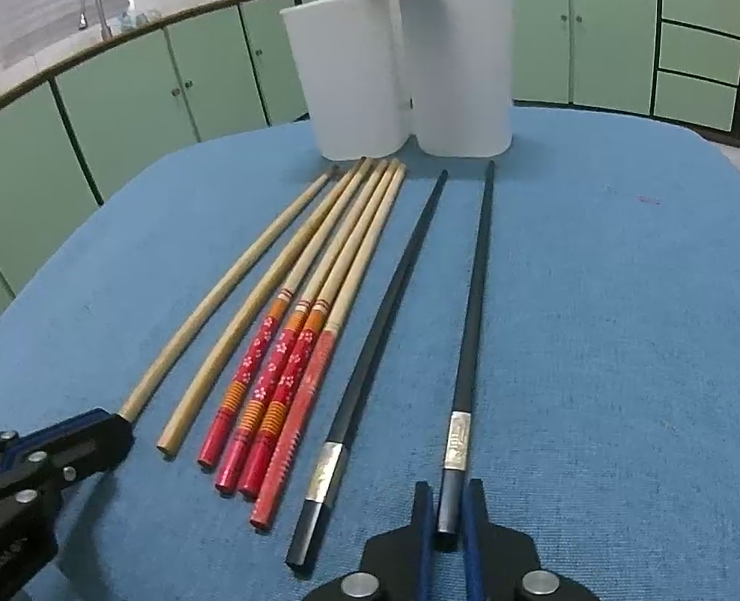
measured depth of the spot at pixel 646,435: 11.8 cm.
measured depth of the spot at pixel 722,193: 22.6 cm.
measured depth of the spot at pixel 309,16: 25.3 cm.
